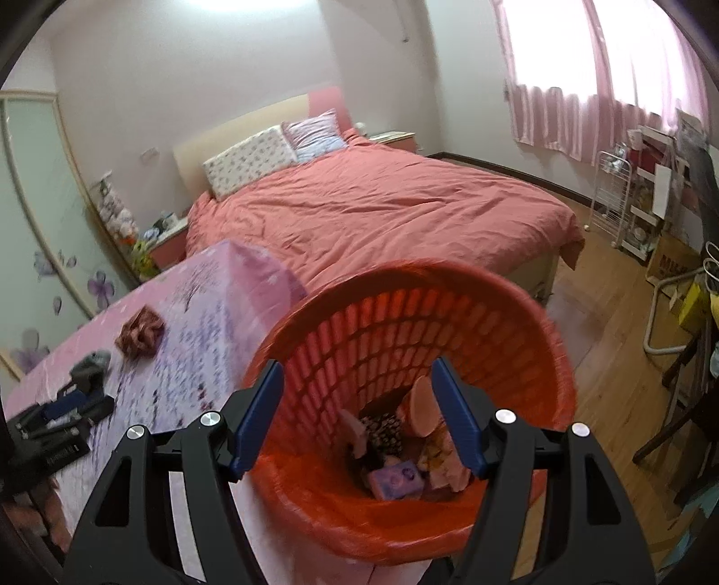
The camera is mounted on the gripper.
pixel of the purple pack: (396, 479)
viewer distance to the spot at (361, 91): 2.0 m.
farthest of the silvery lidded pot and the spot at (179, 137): Not in this picture.
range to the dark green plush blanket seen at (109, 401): Can't see any dark green plush blanket.
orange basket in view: YES.
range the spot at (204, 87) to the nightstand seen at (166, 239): 1.2 m.
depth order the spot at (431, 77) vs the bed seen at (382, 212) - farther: The spot at (431, 77).
